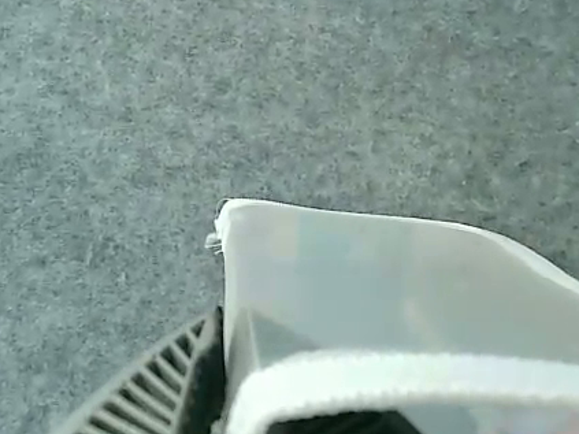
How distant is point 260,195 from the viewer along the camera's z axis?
30.1cm

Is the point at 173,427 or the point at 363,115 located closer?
the point at 173,427

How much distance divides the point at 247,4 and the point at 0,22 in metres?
0.131

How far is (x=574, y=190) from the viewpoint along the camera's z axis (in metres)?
0.296

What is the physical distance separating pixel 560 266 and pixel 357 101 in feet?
0.412

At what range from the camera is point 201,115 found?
1.040 ft

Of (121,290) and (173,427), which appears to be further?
(121,290)

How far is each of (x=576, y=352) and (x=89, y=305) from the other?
0.213m

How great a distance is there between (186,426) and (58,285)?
20.5cm

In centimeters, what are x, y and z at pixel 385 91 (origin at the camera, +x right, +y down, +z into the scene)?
(4.9, -6.4, 31.8)

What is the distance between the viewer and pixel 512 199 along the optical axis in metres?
0.294

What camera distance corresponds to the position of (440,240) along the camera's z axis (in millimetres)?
286

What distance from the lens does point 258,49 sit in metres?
0.330

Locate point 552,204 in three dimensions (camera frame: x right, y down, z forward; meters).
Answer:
(0.124, -0.006, 0.293)

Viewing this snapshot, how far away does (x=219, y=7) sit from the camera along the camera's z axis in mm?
340

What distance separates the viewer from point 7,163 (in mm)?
308

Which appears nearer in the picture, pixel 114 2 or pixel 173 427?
pixel 173 427
